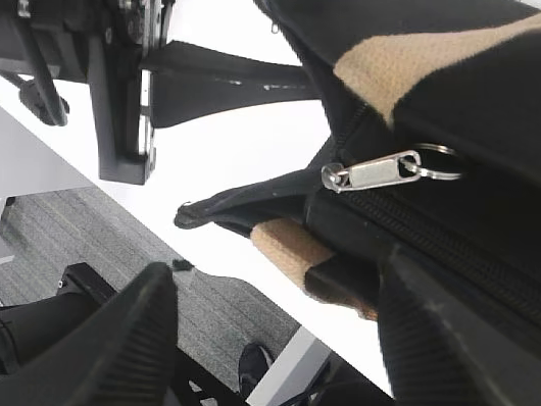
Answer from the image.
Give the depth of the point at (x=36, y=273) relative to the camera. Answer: Approximately 2041 mm.
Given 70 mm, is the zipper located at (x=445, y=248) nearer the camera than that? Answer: No.
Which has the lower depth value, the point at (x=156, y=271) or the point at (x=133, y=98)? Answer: The point at (x=156, y=271).
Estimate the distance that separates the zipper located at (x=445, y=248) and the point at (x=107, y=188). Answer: Approximately 432 mm.
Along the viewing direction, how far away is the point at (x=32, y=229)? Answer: Approximately 1999 mm.
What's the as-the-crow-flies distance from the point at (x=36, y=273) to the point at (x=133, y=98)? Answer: Approximately 2034 mm.
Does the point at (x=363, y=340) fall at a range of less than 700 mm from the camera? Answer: Yes.
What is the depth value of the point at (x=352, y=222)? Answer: Approximately 166 mm.
